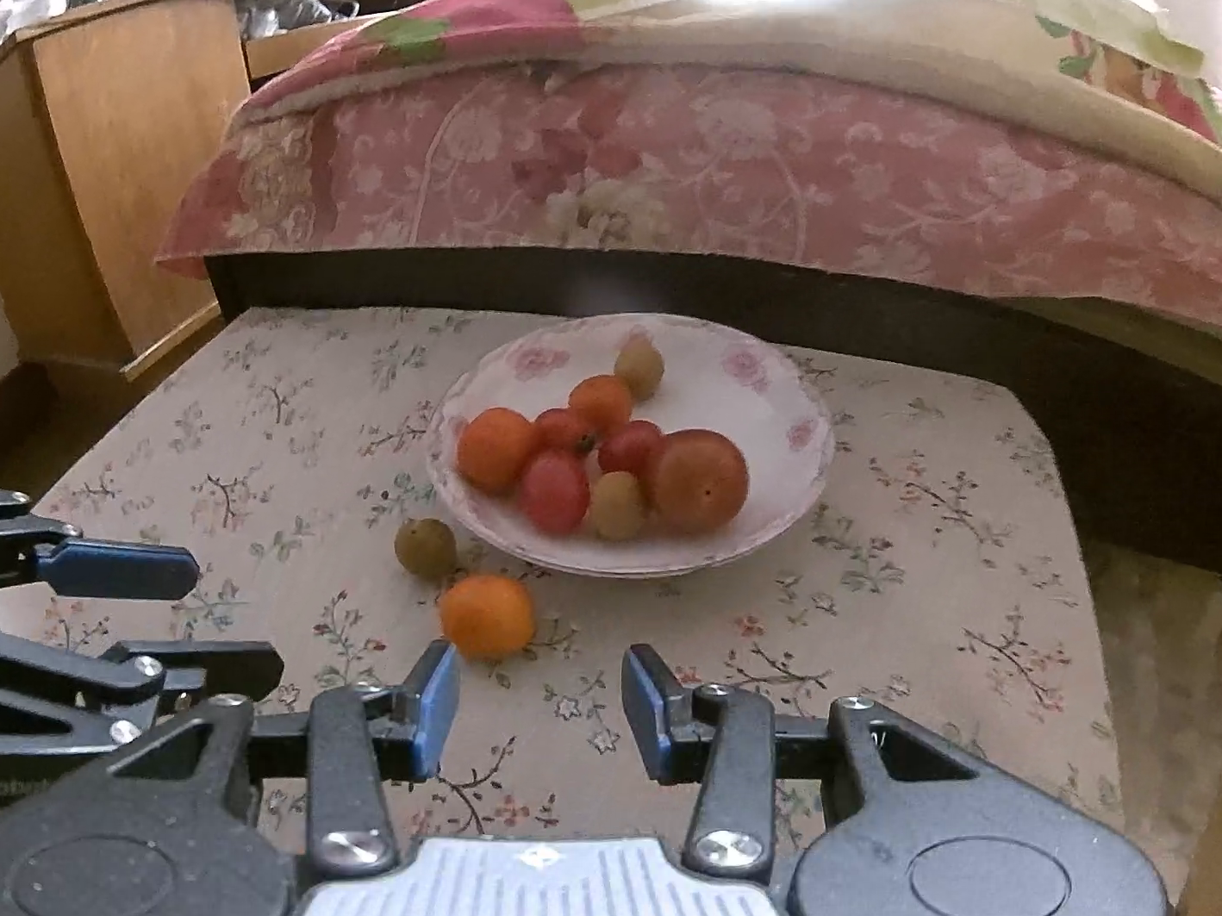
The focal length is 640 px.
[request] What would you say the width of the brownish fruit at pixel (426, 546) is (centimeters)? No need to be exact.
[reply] Approximately 3 cm.
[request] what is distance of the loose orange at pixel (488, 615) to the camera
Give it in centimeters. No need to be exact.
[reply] Approximately 23 cm.
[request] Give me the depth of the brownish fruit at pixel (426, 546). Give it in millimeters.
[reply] Approximately 262 mm.
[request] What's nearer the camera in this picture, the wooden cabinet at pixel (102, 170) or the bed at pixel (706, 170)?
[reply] The bed.
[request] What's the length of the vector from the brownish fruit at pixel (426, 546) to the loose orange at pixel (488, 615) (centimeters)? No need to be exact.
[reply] Approximately 5 cm.
